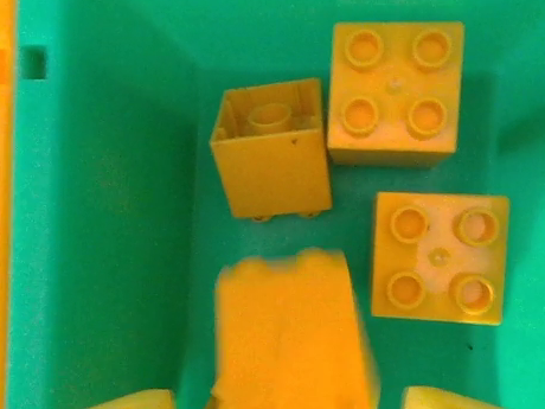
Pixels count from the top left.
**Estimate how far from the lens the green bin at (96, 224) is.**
0.113 m.

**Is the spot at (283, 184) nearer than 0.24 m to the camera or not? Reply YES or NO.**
YES.

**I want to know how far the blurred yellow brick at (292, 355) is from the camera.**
0.113 m.

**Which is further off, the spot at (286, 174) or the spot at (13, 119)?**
The spot at (286, 174).

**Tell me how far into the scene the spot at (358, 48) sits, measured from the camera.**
0.117 m.

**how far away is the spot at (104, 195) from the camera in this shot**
0.116 m.

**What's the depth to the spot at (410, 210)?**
0.114 m.

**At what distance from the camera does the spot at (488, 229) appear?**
0.111 m.

